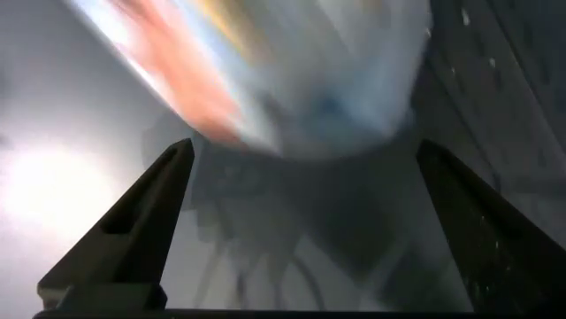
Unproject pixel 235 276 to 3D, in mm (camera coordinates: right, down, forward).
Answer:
(-28, 69, 173)

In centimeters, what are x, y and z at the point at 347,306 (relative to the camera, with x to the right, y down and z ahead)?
(4.6, 10.4, 20.7)

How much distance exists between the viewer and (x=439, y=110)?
215mm

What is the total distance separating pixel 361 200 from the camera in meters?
0.205

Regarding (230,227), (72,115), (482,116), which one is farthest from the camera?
(482,116)

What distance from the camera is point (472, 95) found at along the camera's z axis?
205 mm

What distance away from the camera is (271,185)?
17.8 centimetres

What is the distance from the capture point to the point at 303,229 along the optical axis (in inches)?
7.45

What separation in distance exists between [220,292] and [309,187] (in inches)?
3.23

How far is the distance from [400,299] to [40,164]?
247mm

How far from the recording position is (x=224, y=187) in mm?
167

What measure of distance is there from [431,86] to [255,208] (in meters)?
0.151

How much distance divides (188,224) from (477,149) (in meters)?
0.225

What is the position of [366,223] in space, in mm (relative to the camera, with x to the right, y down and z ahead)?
(60, 46, 209)

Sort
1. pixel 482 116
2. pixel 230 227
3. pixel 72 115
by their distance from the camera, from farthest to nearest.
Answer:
pixel 482 116
pixel 230 227
pixel 72 115

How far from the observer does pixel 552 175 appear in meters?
0.216

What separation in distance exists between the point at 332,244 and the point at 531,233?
0.428 feet

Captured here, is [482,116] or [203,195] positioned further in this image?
[482,116]

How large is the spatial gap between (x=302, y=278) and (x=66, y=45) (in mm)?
181

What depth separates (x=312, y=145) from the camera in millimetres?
186

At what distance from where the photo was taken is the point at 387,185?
0.212 metres

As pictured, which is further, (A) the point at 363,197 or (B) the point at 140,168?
(A) the point at 363,197

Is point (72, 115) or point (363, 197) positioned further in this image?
point (363, 197)
